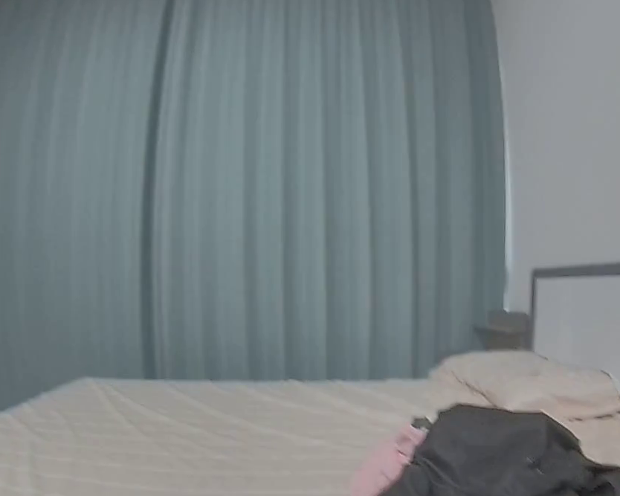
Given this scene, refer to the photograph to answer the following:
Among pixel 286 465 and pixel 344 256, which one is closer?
pixel 286 465

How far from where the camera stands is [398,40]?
193.3 cm

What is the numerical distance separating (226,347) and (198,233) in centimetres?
55.1

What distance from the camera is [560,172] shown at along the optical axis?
1.36 m

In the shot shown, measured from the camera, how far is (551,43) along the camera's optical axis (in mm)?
1399

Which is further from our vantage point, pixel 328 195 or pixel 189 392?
pixel 328 195

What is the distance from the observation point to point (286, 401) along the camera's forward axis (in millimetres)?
1168

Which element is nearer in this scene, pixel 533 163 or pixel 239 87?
pixel 533 163

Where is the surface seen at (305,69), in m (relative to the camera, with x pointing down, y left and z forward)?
(-0.903, 0.032, 1.918)

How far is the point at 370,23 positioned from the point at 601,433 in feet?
6.86

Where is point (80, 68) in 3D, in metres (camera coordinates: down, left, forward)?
(-1.049, 1.277, 1.972)

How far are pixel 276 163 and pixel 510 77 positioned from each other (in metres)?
1.26

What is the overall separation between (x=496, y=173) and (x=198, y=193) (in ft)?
4.86

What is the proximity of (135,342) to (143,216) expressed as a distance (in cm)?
60.8

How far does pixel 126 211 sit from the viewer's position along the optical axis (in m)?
1.84

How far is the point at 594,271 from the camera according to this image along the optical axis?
1.09 metres

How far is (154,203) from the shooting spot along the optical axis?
184.2 centimetres

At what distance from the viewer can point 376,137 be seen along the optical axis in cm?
186.2

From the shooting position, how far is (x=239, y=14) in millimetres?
1976

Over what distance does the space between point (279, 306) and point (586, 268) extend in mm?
1274

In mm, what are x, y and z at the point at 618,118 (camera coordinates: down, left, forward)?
(-464, -964, 1013)

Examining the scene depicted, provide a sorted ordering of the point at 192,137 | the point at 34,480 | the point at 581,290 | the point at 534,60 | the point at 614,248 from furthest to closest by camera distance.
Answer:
the point at 192,137
the point at 534,60
the point at 581,290
the point at 614,248
the point at 34,480

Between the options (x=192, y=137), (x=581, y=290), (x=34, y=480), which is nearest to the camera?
(x=34, y=480)
